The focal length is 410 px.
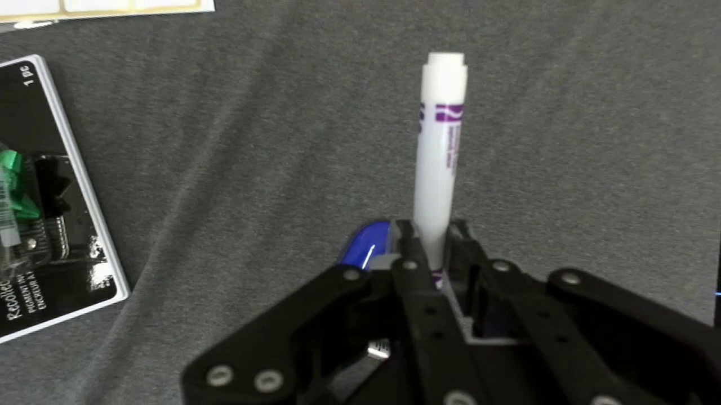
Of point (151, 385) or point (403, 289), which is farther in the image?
point (151, 385)

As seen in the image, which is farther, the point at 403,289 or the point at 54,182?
the point at 54,182

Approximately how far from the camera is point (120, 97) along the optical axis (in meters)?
0.328

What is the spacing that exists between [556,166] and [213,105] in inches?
12.21

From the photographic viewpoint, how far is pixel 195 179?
33.4cm

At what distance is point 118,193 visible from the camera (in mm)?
327

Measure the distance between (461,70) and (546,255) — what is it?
11.38 inches

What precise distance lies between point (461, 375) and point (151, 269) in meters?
0.311

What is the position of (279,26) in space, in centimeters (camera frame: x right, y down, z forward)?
(-6.8, -15.1, 34.8)

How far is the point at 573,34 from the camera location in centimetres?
39.1

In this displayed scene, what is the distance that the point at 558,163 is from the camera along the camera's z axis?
1.264 ft

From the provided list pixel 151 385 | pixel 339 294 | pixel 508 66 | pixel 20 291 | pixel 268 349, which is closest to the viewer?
pixel 268 349

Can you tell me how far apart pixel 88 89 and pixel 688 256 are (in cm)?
55.8

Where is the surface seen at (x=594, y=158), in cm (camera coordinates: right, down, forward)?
(22.1, -4.4, 39.1)

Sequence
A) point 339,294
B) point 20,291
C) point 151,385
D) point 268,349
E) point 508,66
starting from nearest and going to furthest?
point 268,349 < point 339,294 < point 20,291 < point 151,385 < point 508,66

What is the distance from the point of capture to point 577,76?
1.281ft

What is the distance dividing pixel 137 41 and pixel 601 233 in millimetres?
440

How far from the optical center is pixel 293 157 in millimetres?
348

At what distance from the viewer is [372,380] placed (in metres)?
0.085

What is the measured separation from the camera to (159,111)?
0.332 meters

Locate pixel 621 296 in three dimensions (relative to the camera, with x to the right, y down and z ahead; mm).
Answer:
(71, 25, 112)

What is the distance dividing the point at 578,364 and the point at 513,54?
360mm

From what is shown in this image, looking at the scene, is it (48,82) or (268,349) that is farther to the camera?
(48,82)
